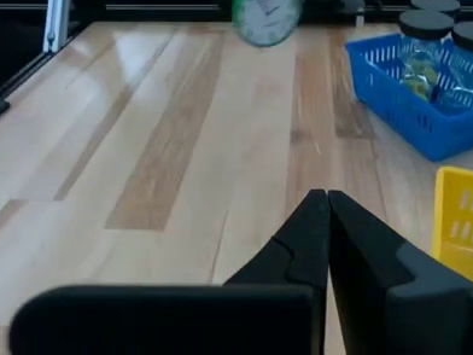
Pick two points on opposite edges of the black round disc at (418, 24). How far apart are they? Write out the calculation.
Actual size ≈ 4.4 cm
Edge pixels: (399, 24), (453, 24)
Size in the image = 453 − 399 = 54 px
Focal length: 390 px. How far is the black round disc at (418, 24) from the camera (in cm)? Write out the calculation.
Depth = focal length × actual size / size in the image = 390 × 4.4 / 54 = 31.8 cm
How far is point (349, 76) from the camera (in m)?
0.47
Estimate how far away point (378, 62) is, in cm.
42.3
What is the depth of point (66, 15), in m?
0.55
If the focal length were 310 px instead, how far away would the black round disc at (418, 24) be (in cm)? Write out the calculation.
Depth = focal length × actual size / size in the image = 310 × 4.4 / 54 = 25.3 cm
